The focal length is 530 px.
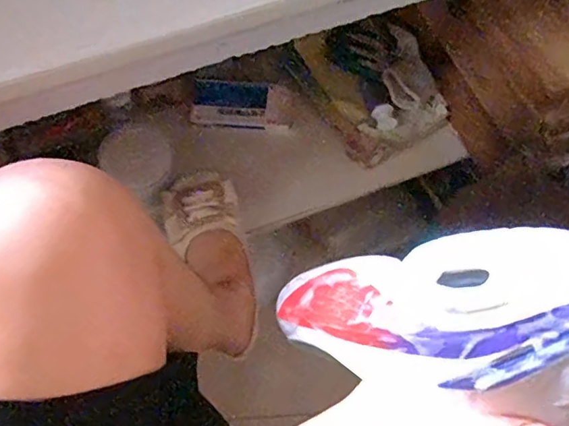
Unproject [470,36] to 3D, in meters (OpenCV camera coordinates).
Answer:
(0.265, -0.252, 0.769)

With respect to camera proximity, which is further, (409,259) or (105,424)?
(105,424)

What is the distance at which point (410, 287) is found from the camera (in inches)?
10.53

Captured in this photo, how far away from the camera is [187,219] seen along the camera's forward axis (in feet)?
2.209

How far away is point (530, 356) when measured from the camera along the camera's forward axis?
8.65 inches

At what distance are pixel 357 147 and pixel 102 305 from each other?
577mm

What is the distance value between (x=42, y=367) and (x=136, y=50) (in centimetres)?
20.3

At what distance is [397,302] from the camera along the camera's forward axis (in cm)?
27.0

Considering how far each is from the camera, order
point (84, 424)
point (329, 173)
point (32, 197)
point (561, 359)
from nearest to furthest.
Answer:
point (561, 359), point (32, 197), point (84, 424), point (329, 173)

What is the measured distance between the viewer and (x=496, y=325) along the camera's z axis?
22.4 centimetres

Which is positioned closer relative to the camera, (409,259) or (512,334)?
(512,334)

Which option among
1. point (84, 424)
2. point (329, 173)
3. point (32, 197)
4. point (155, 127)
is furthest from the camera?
point (329, 173)

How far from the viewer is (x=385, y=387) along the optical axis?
27.5cm

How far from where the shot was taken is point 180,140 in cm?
76.4

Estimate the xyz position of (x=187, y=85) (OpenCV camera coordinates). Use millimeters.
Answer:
(-136, -179, 738)

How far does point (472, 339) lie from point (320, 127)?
60.8cm

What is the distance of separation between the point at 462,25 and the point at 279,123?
295mm

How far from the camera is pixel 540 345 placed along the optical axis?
21.5 cm

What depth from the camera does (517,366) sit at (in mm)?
224

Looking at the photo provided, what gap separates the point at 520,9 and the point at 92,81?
2.054ft

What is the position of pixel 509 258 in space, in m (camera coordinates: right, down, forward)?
(0.094, 0.019, 0.226)

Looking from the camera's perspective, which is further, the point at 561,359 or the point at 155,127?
the point at 155,127

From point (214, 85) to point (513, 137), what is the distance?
0.434 metres
